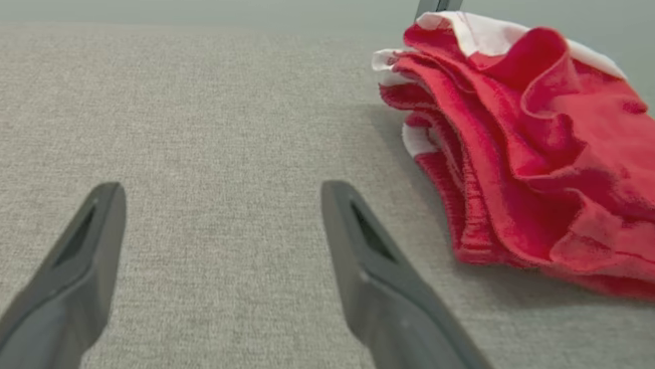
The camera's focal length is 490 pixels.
The nearer to the camera, of the surface at (179, 20) and the surface at (1, 29), is the surface at (1, 29).
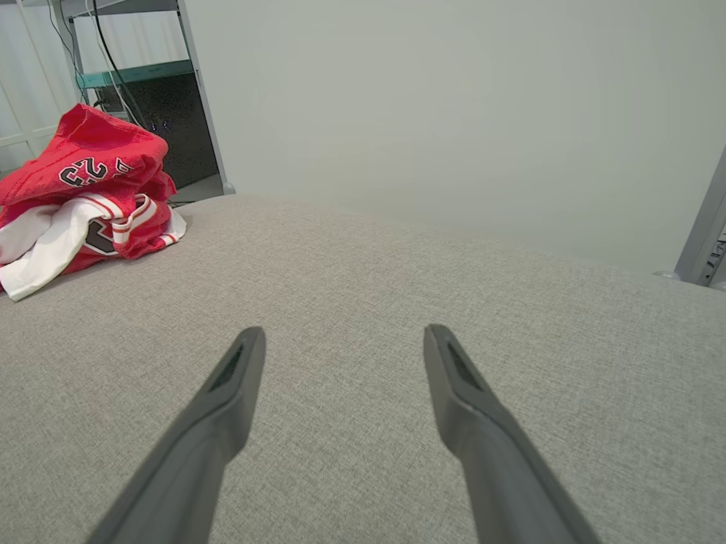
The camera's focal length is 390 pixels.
The nearer to the camera, of the surface at (407, 335) and the surface at (552, 79), is the surface at (407, 335).
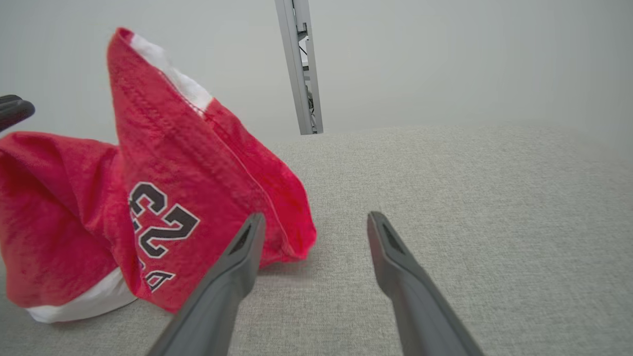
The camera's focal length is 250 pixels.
The nearer to the camera, of the surface at (338, 55) and the surface at (468, 152), is the surface at (468, 152).
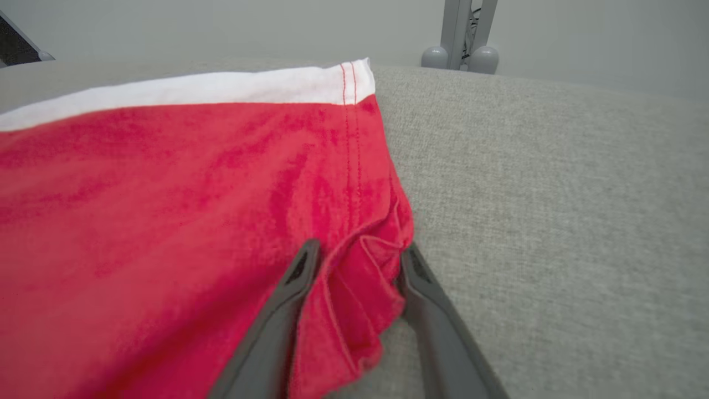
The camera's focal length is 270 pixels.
The nearer to the camera, of the surface at (558, 45) and the surface at (622, 293), is the surface at (622, 293).
